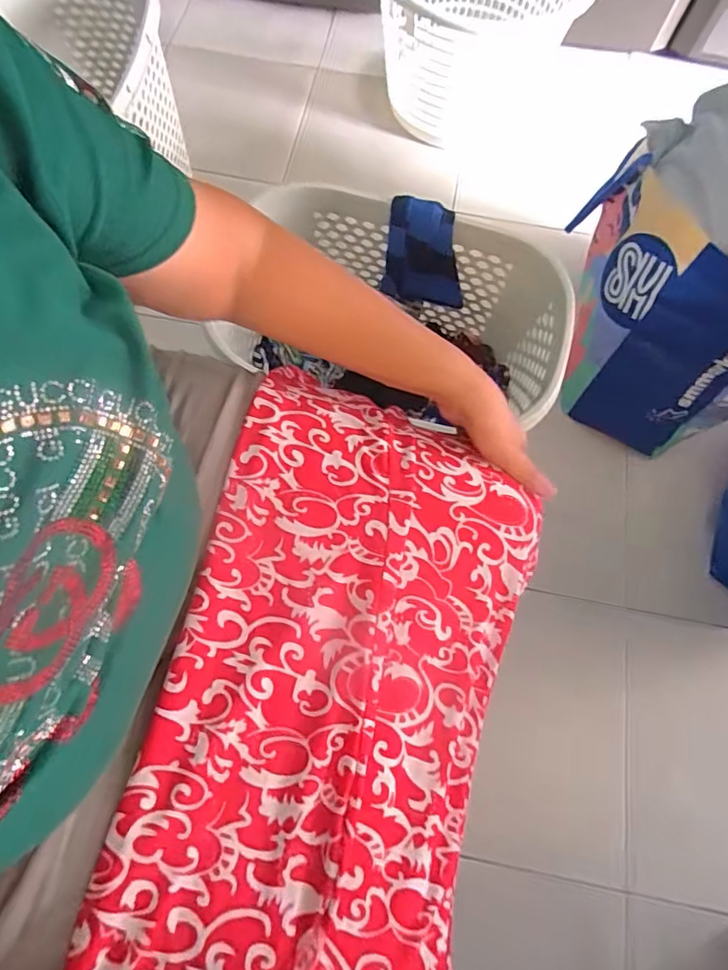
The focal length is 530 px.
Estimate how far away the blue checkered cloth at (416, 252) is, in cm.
78.8
